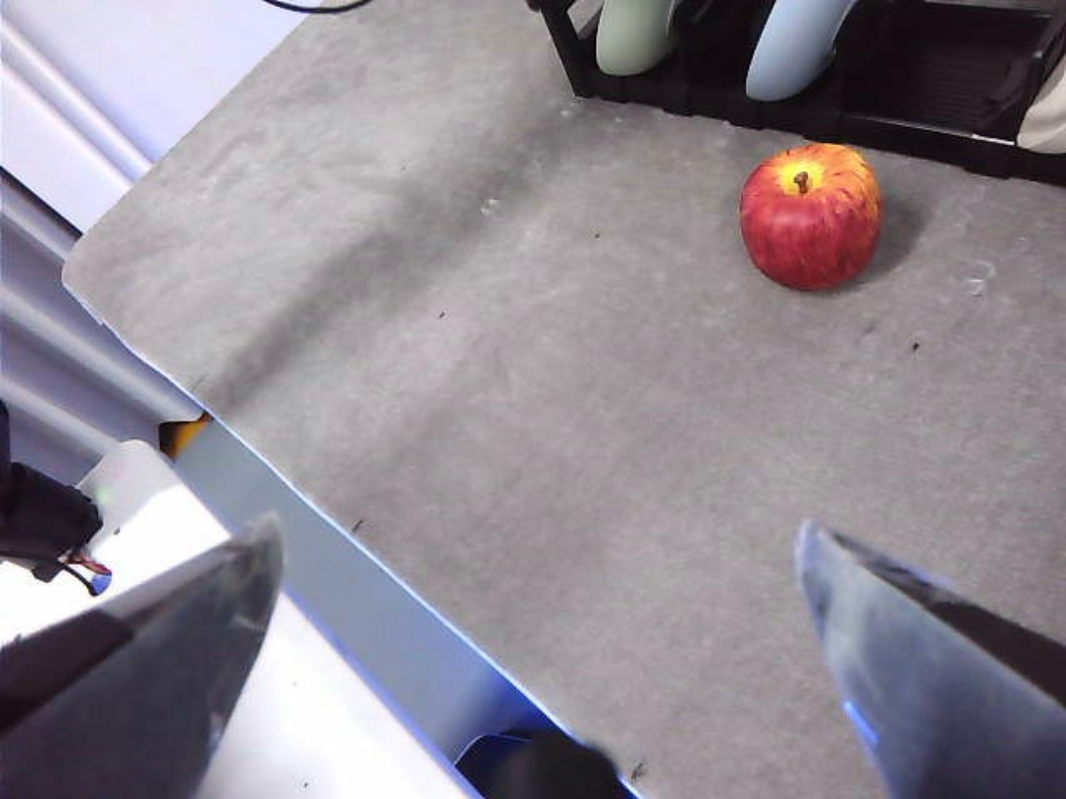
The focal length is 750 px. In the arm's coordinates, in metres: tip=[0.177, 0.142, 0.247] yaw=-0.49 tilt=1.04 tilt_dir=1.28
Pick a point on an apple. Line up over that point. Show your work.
Apple: at (811, 215)
Where the gripper would land: (722, 780)
Error right in the image ≈ 0.087 m
Error up in the image ≈ 0.239 m
Image right, in the arm's axes = (cos(yaw), sin(yaw)) = (cos(-0.49), sin(-0.49)) = (0.882, -0.471)
Image up, in the arm's axes = (-sin(yaw), cos(yaw)) = (0.471, 0.882)
Move = error right · image right + error up · image up = 0.087 · (0.882, -0.471) + 0.239 · (0.471, 0.882) = (0.189, 0.170) m
Target = tip + move = (0.177, 0.142) + (0.189, 0.170) = (0.366, 0.312) m
Distance to move = √(0.189² + 0.170²) = 0.254 m
Lined up to begin with (within 0.02 m)? 0.254 ≥ 0.02, so no
